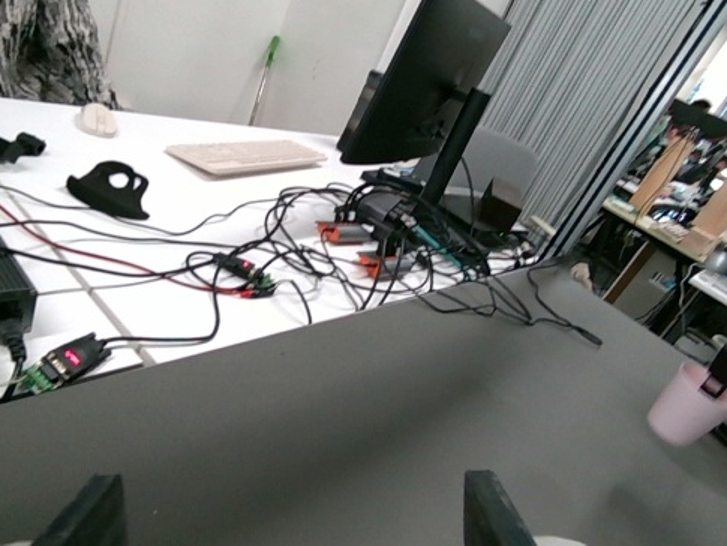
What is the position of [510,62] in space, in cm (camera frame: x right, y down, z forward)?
(65.0, -93.6, 264.1)

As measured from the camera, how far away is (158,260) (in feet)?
2.485

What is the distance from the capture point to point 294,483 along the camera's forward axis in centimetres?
52.9

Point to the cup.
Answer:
(691, 404)

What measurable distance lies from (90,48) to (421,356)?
1096 millimetres

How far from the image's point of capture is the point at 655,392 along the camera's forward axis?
108.5 centimetres

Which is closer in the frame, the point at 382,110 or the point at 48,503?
the point at 48,503

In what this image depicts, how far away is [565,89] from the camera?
2.502 metres

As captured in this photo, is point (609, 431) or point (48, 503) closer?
point (48, 503)

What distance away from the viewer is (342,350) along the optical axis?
2.485 ft

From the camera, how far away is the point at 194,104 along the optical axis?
2.543m

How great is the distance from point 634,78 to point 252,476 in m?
2.366

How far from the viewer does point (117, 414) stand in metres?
0.509

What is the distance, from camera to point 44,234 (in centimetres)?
69.8

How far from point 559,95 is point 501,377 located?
6.490 feet

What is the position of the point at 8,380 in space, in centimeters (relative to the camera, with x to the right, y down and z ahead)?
(-31.0, 9.4, 48.6)

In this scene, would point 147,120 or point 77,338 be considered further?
point 147,120

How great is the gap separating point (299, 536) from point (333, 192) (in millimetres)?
862
